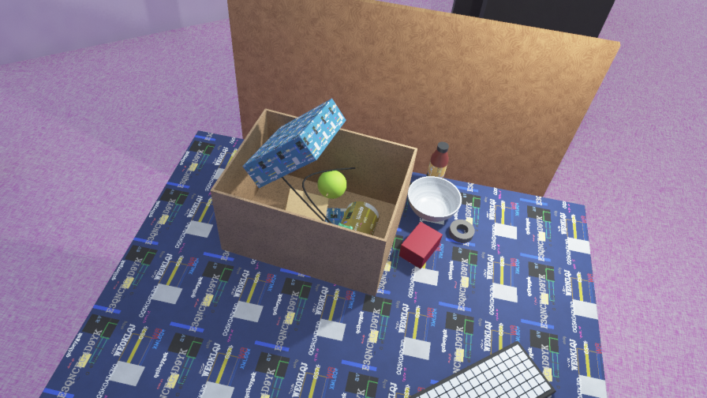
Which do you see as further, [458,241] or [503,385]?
[458,241]

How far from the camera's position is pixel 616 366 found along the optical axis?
6.967 ft

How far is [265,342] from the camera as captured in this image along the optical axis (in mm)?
1184

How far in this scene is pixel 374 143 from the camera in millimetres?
1330

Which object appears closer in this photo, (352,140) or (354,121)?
(352,140)

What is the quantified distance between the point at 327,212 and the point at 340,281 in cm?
20.6

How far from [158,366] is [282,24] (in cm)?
107.7

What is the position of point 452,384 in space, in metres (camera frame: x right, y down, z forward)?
(0.210, 0.393, 1.134)

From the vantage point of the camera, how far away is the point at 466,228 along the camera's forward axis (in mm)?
1422

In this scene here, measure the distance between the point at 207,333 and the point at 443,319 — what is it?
0.540m

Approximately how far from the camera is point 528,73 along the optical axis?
5.403ft

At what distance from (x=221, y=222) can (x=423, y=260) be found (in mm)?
494

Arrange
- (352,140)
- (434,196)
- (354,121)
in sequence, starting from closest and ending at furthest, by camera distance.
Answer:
(352,140)
(434,196)
(354,121)

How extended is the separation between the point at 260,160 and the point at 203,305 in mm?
364

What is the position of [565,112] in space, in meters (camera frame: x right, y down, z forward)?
(0.681, -0.278, 1.723)

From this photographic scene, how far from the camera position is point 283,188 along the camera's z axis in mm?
1481

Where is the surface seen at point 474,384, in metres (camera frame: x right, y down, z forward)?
(0.257, 0.393, 1.138)

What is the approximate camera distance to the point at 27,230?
234.4 centimetres

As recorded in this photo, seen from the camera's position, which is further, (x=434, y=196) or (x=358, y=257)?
(x=434, y=196)

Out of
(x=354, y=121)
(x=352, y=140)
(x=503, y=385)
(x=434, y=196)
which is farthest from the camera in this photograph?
(x=354, y=121)

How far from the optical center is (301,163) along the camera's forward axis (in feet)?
3.727

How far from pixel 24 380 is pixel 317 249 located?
4.638ft

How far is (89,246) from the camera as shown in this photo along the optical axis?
7.582 feet
